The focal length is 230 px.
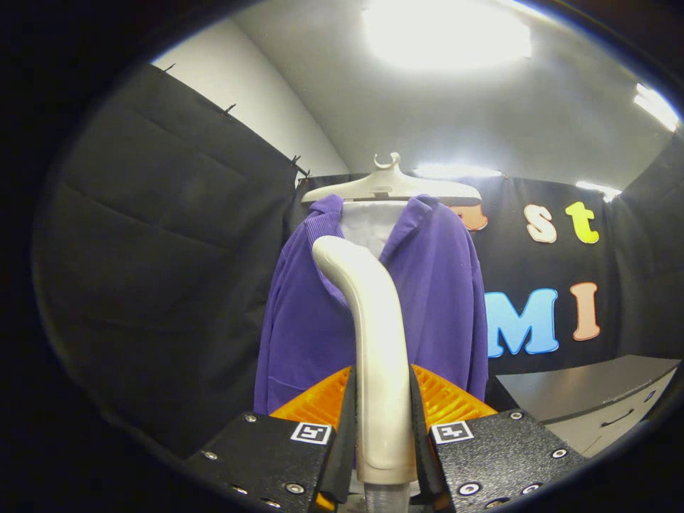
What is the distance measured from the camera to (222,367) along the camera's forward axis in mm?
706

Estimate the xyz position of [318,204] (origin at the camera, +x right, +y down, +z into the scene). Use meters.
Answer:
(-0.046, -0.114, 0.435)

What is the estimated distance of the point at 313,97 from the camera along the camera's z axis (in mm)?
1792

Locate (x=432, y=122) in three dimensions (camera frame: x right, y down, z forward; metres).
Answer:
(0.846, -1.593, 1.887)

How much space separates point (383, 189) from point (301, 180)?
3.346 feet

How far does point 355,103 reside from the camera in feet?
6.013

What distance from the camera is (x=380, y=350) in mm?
117

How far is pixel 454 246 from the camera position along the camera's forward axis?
33.6 cm

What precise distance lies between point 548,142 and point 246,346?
10.477 feet

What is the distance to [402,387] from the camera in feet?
0.332

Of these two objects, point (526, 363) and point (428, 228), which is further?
point (526, 363)

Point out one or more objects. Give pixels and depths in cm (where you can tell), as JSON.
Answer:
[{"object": "pale hanger", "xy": [391, 188]}, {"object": "white panel", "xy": [367, 226], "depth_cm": 41.9}, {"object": "grey bench", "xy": [590, 388]}, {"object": "garment steamer", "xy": [375, 335], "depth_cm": 12.4}]

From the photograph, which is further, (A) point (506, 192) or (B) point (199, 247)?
(A) point (506, 192)

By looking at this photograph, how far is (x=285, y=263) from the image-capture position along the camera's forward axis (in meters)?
0.421

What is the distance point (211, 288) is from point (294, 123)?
180.2 centimetres

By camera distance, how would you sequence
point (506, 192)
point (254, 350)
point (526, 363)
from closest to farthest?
point (526, 363)
point (254, 350)
point (506, 192)

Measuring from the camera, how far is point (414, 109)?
1763 mm

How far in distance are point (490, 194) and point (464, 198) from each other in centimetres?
74.5
